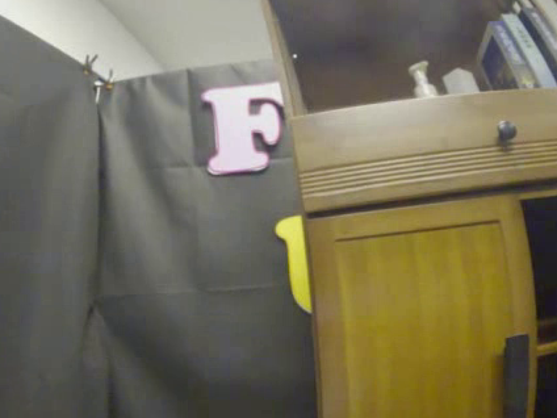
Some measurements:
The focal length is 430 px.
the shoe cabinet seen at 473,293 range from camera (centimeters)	44
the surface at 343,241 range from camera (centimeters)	50
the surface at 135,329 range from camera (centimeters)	106
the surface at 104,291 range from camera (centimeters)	108
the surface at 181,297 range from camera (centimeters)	107
